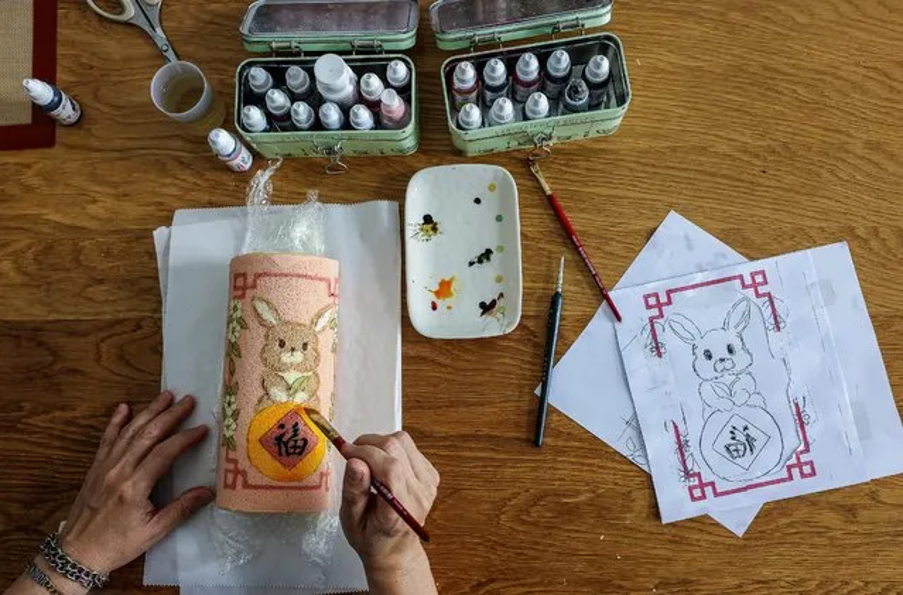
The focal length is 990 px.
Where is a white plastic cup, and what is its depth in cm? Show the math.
Location: (187, 96)
Endpoints: (157, 71), (221, 125)
Apparent span = √((221 - 157)² + (125 - 71)²) = 84 px
Real span ≈ 8.0 cm
Depth = focal length × real span / apparent span = 990 × 8.0 / 84 = 94.3 cm
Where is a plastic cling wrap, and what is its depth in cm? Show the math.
Location: (277, 386)
Endpoints: (277, 161), (298, 585)
Apparent span = √((298 - 277)² + (585 - 161)²) = 425 px
Real span ≈ 37.2 cm
Depth = focal length × real span / apparent span = 990 × 37.2 / 425 = 86.7 cm
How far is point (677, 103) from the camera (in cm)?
95.8
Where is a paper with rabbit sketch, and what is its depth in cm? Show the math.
Location: (736, 387)
Endpoints: (697, 274), (779, 498)
Apparent span = √((779 - 697)² + (498 - 274)²) = 239 px
Real span ≈ 22.1 cm
Depth = focal length × real span / apparent span = 990 × 22.1 / 239 = 91.5 cm
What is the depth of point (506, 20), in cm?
92.7
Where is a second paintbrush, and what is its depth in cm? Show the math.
Location: (550, 355)
Endpoints: (537, 445), (563, 255)
Apparent span = √((563 - 537)² + (445 - 255)²) = 192 px
Real span ≈ 17.9 cm
Depth = focal length × real span / apparent span = 990 × 17.9 / 192 = 92.3 cm
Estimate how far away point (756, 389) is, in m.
0.921
